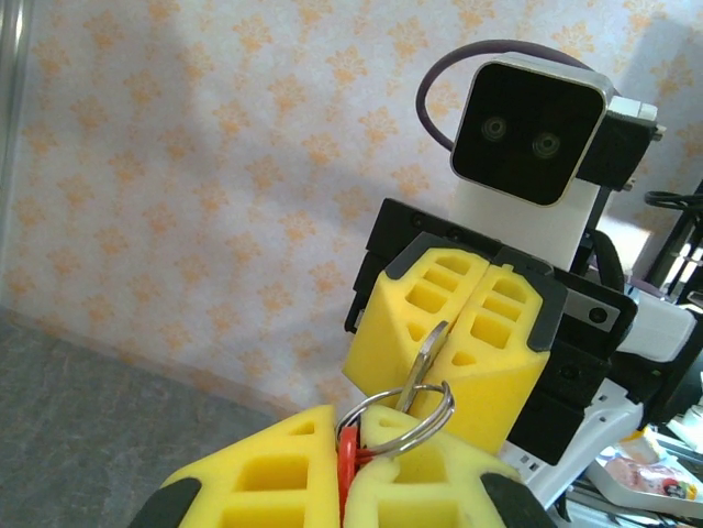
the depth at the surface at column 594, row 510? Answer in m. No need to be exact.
About 0.71 m
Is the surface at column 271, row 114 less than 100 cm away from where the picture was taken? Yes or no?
Yes
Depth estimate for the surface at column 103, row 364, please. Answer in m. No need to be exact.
About 0.65 m
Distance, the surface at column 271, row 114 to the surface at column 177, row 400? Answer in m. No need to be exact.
About 0.44 m
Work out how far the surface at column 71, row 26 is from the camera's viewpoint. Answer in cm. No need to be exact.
About 63 cm
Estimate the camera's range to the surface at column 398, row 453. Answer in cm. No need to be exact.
About 7 cm
